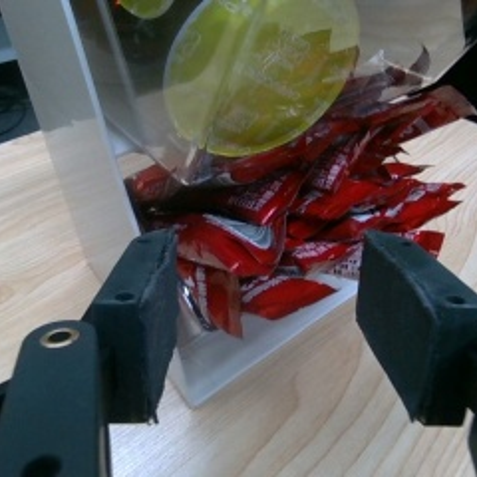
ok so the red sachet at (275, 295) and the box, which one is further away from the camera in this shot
The red sachet is further away.
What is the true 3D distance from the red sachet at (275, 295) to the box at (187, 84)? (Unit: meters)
My estimate is 0.07 m.
